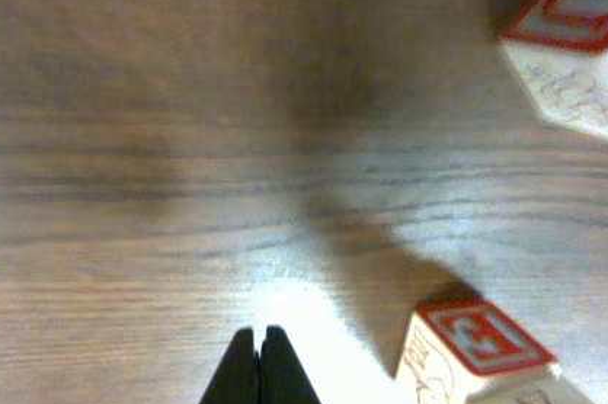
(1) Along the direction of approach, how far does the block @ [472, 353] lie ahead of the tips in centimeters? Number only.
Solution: 2.7
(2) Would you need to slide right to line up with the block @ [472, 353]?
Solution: Yes.
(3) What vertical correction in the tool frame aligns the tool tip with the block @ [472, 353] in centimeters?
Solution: down by 2.8
